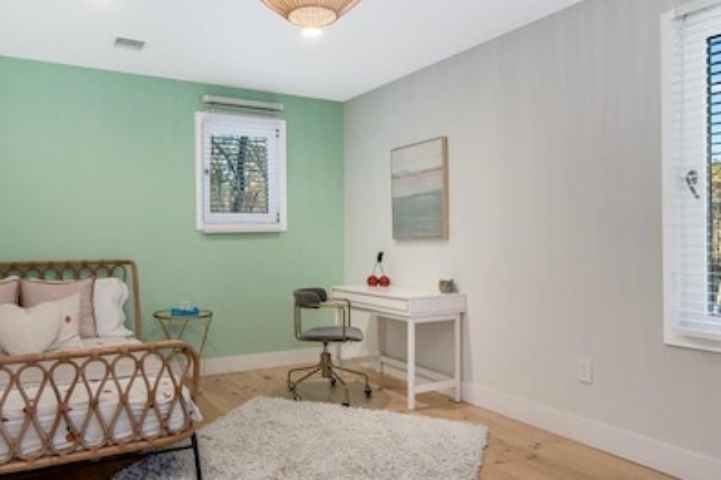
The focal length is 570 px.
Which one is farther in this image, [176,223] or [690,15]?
[176,223]

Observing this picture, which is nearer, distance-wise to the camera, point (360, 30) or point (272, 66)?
point (360, 30)

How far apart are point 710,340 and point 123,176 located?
3.66 meters

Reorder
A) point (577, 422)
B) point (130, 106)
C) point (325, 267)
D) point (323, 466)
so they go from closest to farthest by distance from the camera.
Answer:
point (323, 466) < point (577, 422) < point (130, 106) < point (325, 267)

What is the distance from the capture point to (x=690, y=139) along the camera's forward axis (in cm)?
279

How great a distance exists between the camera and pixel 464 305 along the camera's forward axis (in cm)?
394

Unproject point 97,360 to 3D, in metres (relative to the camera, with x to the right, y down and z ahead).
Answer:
(-1.11, 0.51, 2.30)

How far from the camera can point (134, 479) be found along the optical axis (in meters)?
2.47

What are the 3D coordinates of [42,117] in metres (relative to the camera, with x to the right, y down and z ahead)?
(-2.24, -0.86, 3.74)

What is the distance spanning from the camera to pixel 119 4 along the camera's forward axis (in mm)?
2891

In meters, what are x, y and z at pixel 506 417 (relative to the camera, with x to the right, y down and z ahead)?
(0.86, 1.06, 3.63)

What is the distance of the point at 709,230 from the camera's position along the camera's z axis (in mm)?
2756

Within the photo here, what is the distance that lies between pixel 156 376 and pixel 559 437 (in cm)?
219

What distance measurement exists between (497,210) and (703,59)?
1332 mm

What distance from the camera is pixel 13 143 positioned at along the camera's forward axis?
3632 millimetres

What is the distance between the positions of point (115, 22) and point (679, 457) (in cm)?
363

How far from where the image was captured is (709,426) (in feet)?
8.87

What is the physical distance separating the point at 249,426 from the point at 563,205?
2144mm

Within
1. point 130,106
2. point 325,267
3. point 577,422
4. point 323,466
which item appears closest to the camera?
point 323,466

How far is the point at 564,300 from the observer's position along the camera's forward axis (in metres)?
3.31

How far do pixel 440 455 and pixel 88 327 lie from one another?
2.24 m

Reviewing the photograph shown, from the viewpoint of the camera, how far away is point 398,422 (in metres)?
3.39

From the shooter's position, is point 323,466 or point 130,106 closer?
point 323,466
